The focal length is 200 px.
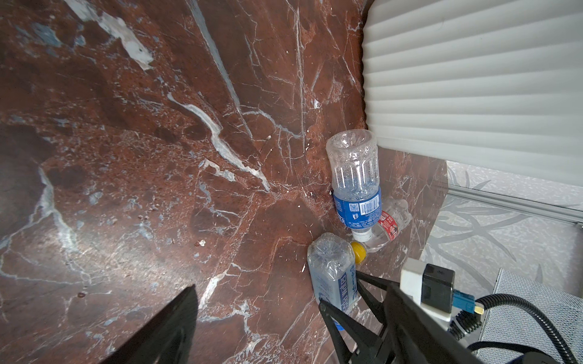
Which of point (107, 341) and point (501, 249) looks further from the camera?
point (501, 249)

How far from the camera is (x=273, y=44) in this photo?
0.202 m

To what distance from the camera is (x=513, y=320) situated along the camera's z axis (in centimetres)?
58.6

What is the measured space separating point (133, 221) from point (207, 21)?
158mm

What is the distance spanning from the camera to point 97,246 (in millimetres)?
146

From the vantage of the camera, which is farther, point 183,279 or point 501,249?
point 501,249

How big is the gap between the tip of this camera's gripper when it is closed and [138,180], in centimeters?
13.9

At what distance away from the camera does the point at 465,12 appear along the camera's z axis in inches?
7.24

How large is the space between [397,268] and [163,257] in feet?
2.042

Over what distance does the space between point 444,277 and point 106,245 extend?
0.969 ft

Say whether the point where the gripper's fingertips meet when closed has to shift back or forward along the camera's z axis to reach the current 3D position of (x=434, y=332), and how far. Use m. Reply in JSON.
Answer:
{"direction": "back", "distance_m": 0.028}

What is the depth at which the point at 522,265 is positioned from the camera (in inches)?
25.11

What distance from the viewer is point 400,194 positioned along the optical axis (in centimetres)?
50.3

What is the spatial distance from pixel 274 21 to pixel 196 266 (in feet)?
0.767

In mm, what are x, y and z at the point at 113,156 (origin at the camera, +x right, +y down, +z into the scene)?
(-123, -16, 142)

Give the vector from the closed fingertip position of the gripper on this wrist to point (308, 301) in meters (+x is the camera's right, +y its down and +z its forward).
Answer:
(0.030, 0.132, 0.239)

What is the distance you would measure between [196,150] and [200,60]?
6.8 cm

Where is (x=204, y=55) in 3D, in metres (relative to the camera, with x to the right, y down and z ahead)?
(-0.069, -0.095, 0.165)

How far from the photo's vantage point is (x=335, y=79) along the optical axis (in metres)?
0.267

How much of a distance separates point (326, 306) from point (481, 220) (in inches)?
32.14

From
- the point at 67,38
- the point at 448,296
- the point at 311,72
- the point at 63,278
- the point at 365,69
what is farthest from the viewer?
the point at 365,69

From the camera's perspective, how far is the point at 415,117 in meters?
0.253

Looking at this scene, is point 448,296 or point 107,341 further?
point 448,296

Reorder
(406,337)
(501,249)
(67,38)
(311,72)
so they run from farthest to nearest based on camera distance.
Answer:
(501,249) > (311,72) > (67,38) > (406,337)

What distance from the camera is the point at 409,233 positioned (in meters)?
0.603

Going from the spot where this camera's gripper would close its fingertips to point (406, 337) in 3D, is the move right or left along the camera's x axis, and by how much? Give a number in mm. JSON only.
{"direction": "right", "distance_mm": 46}

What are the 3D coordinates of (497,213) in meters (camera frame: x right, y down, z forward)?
(0.747, 0.107, 0.733)
